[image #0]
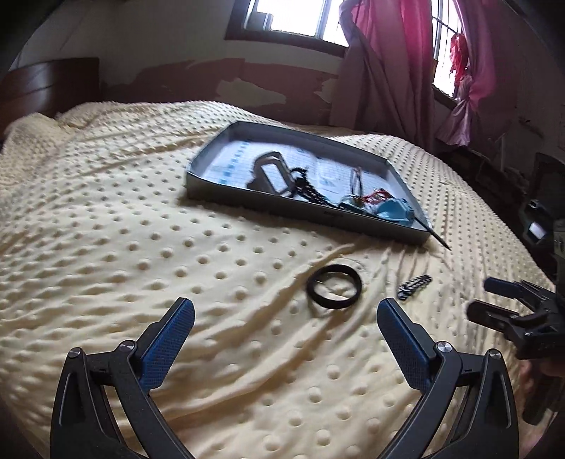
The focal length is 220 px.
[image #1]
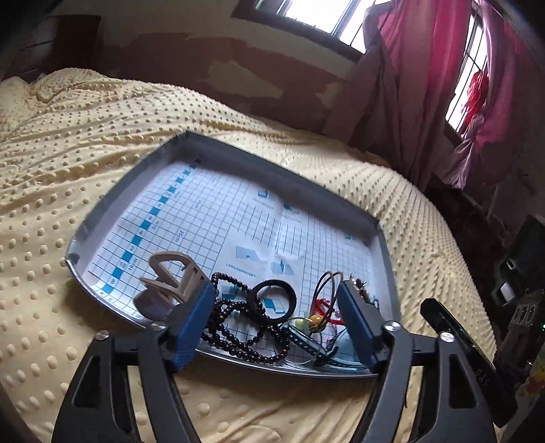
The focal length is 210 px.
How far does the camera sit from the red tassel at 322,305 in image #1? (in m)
Around 0.215 m
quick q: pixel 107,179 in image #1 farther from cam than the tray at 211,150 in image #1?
No
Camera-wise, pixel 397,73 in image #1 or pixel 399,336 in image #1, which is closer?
Pixel 399,336 in image #1
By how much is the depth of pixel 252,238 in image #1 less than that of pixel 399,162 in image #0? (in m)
0.231 m
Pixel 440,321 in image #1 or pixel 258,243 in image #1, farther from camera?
Pixel 258,243 in image #1
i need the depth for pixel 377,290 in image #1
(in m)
Around 0.269 m
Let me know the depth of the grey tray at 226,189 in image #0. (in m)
Around 0.231 m
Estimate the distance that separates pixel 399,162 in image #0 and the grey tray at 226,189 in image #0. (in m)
Around 0.449 m
